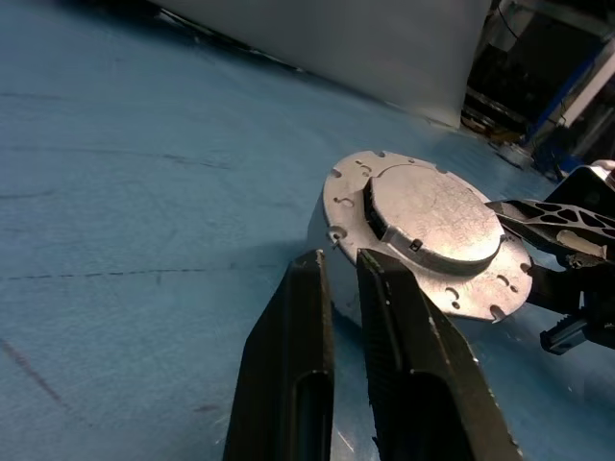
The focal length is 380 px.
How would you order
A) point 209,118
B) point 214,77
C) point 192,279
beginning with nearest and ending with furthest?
1. point 192,279
2. point 209,118
3. point 214,77

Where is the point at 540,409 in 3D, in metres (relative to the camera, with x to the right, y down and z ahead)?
(0.118, 0.089, 0.189)

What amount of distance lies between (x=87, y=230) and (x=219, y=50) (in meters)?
0.444

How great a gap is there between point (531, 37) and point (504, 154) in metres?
0.325

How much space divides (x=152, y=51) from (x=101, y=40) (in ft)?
0.174

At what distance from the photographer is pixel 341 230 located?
14.0 cm

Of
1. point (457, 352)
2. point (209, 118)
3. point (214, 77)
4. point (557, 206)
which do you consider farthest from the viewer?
point (214, 77)

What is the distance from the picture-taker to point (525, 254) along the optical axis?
0.165 m

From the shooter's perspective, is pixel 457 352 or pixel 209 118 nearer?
pixel 457 352

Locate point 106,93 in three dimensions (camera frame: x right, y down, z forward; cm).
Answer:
(-13.5, -9.4, 25.1)

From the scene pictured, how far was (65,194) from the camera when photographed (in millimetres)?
157

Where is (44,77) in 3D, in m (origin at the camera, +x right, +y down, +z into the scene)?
(-0.163, -0.098, 0.232)

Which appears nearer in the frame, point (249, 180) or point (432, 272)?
point (432, 272)

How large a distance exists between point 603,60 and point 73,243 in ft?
3.775

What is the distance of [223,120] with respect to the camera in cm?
31.0

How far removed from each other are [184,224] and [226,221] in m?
0.023

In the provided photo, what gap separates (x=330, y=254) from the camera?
0.457 feet

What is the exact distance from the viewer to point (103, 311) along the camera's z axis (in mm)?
122

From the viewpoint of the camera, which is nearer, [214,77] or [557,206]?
[557,206]

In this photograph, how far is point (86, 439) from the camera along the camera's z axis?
92mm

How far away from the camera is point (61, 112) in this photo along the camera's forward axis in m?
0.207

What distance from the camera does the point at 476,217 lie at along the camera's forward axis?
159 mm

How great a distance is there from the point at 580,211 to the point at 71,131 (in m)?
0.262
